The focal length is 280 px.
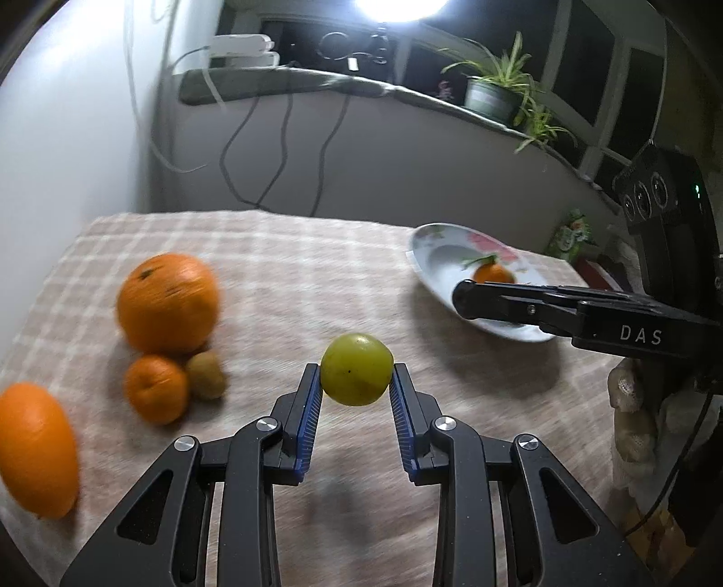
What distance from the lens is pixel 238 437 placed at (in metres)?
0.07

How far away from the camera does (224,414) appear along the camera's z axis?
0.13 m

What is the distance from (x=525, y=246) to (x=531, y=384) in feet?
2.51

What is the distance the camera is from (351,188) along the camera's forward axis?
0.57 meters

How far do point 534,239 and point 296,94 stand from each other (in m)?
0.81

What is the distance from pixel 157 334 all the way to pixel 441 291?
22.2 cm

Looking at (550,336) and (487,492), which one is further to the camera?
(550,336)

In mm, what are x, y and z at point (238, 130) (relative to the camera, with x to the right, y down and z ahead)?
(-222, -323, 419)

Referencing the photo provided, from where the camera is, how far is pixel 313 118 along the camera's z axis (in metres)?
0.44

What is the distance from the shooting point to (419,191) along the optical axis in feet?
1.98

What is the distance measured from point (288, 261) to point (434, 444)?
209mm

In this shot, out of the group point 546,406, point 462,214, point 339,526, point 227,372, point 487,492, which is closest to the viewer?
point 487,492

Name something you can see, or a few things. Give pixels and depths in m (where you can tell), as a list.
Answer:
- kiwi (207,376): 0.131 m
- small mandarin (156,389): 0.108 m
- plate (434,253): 0.276 m
- power strip (242,45)
- potted plant (495,88): 0.471 m
- green round fruit (356,369): 0.105 m

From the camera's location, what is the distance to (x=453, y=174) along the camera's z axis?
58.1cm

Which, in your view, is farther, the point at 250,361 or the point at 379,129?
the point at 379,129

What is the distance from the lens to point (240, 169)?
18.59 inches

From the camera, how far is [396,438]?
0.14 meters

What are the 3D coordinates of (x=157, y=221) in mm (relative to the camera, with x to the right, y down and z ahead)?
(-227, -91, 249)
